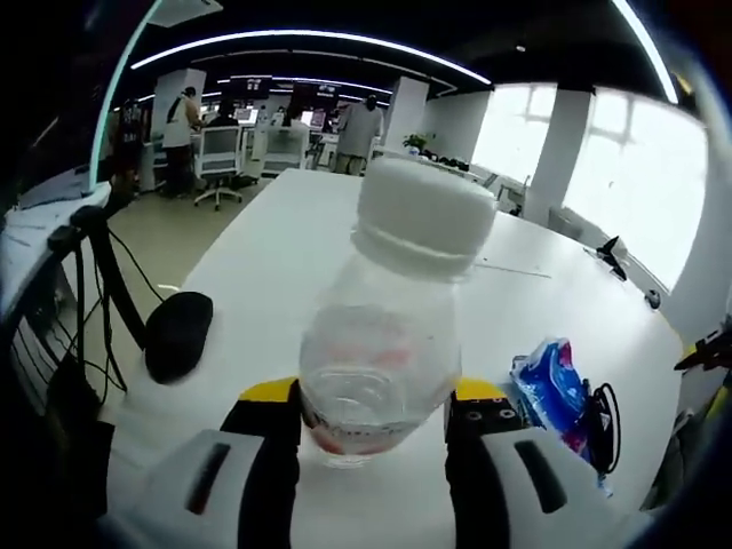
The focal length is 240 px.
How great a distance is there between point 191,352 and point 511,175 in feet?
13.360

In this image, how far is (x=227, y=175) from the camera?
205.4cm

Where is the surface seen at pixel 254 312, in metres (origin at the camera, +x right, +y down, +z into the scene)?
(-0.126, 0.041, 0.231)

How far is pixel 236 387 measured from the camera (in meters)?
0.158

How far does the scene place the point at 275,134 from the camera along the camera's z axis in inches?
78.61

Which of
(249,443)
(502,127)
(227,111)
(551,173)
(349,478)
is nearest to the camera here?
(249,443)

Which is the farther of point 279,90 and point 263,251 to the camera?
point 279,90

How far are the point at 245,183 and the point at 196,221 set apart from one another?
3.781 feet

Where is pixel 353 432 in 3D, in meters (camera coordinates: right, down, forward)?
(-0.006, 0.051, 0.065)

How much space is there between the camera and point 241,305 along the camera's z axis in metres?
0.233

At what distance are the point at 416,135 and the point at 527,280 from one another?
3.445 meters

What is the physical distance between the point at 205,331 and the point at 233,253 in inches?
6.26

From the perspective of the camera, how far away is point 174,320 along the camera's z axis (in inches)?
6.25

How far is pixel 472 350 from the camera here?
25.0cm

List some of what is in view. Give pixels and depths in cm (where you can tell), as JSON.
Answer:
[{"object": "white table", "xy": [286, 229], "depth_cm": 40.0}, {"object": "clear plastic bottle", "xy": [383, 332]}, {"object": "black mouse", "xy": [177, 335], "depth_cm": 15.1}, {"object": "blue bag", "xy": [555, 389], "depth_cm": 17.3}]

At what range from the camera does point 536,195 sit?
8.391ft

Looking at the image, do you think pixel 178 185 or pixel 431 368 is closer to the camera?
pixel 431 368

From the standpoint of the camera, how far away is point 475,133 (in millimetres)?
3874
